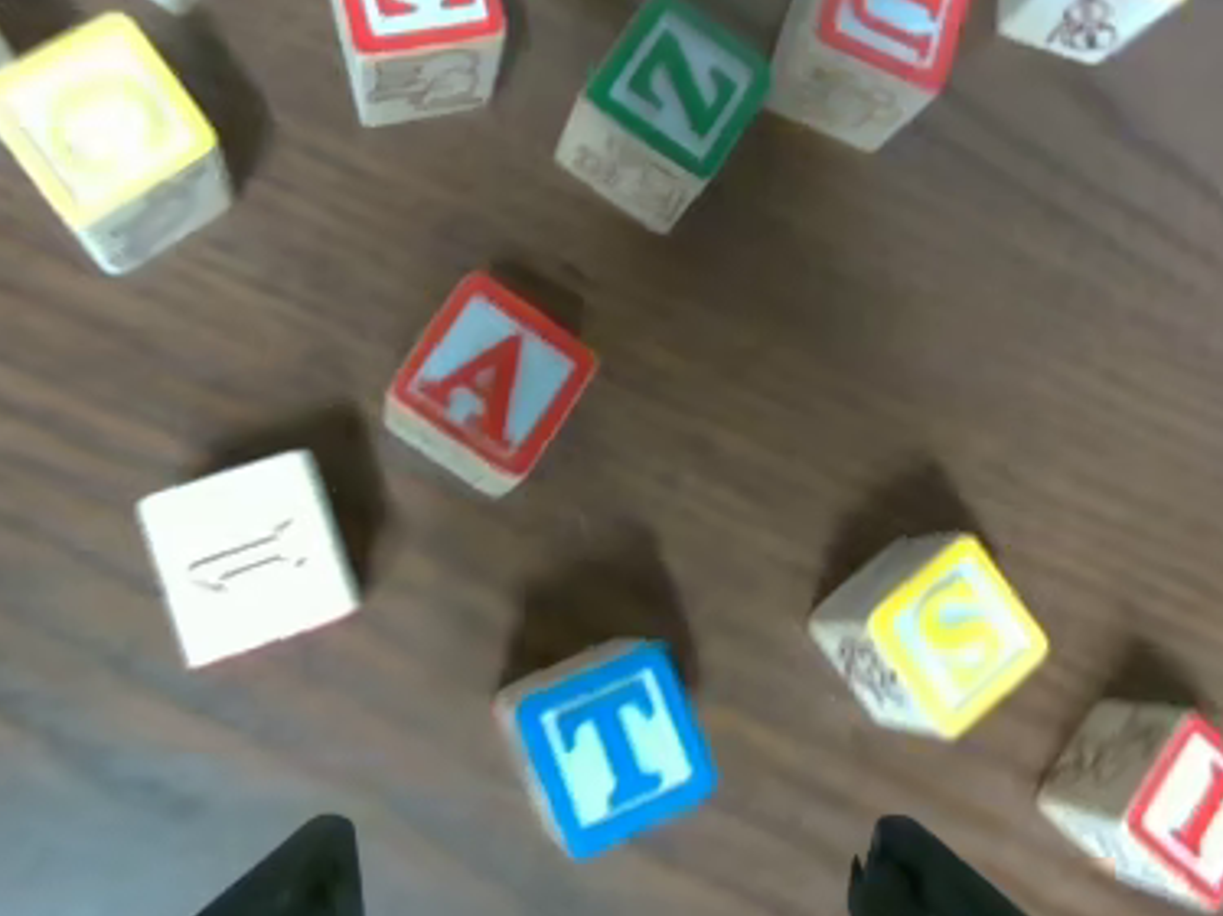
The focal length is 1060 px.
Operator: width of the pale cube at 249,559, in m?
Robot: Around 0.031 m, I'd say.
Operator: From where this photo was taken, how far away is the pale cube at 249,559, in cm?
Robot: The depth is 17.9 cm.
